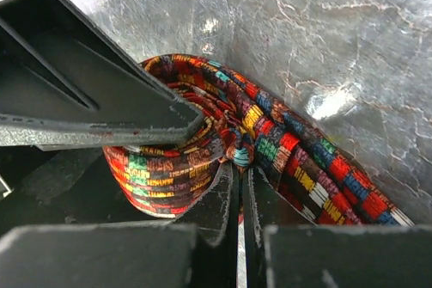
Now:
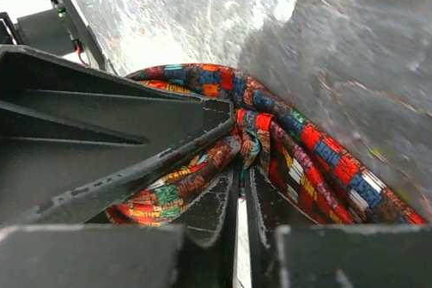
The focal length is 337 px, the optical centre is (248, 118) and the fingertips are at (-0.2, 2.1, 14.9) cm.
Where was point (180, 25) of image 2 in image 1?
[164, 39]
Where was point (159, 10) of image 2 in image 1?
[144, 26]
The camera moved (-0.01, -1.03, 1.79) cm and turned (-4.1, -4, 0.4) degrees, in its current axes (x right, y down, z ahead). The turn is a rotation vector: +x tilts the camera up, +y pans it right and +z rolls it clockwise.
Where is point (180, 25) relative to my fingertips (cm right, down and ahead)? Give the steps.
Same point in image 1: (164, 39)
Lens distortion: small
Corrected for the turn = (164, 39) rotated by (4.1, 4, -0.4) degrees = (187, 15)
Disparity in y = 15 − 25 = -10 px
Pixels from centre = 15 − 118 = -103 px
Depth = (focal length × move down − pixels from centre × move ahead) / disparity = (337 × (-1.03) − (-103) × 1.79) / (-10) = (-347.11 − (-184.37)) / (-10) = -162.74 / (-10) = 16.3 cm
Right of the camera = (x − centre x) × depth / focal length = (180 − 248) × 16.3 / 337 = -3.3 cm
Down from the camera = (y − centre y) × depth / focal length = (25 − 118) × 16.3 / 337 = -4.5 cm
Offset = (right, down, depth) − fingertips = (-3.3, -4.5, 16.3) − (-0.2, 2.1, 14.9) = (-3.1, -6.6, 1.4) cm
Between the fingers? no
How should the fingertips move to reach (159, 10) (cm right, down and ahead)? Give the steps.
Same point in image 1: (144, 26)
Lens distortion: small
Corrected for the turn = (144, 26) rotated by (4.1, 4, -0.4) degrees = (167, 2)
Disparity in x = 167 − 159 = 8 px, too small to triangulate
Estimated depth ≈ 18.0 cm
Right of the camera = (x − centre x) × depth / focal length = (159 − 248) × 18.0 / 337 = -4.8 cm
Down from the camera = (y − centre y) × depth / focal length = (10 − 118) × 18.0 / 337 = -5.8 cm
Offset = (right, down, depth) − fingertips = (-4.8, -5.8, 18.0) − (-0.2, 2.1, 14.9) = (-4.6, -7.9, 3.1) cm
Between the fingers? no
